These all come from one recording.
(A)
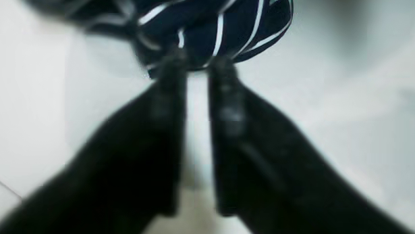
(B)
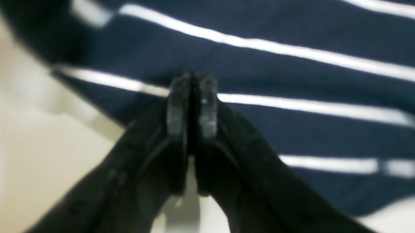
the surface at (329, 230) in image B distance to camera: 5.4 cm.
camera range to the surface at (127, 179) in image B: 6.7 cm.
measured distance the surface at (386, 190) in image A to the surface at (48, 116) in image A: 23.0 cm.
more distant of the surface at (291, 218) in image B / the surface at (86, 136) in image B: The surface at (86, 136) in image B.
